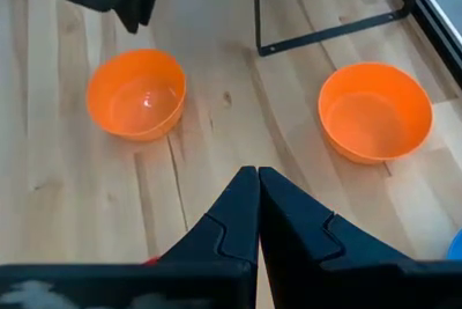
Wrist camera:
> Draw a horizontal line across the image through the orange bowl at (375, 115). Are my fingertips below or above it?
The fingertips appear below the orange bowl at (375, 115) in the image.
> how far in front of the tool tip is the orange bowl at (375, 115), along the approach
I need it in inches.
13 in more.
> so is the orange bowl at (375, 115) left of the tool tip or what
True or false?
False
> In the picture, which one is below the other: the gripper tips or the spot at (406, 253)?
In the picture, the spot at (406, 253) is below the gripper tips.
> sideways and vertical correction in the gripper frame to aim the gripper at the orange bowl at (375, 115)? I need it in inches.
The gripper should go 6 in right and 4 in down.
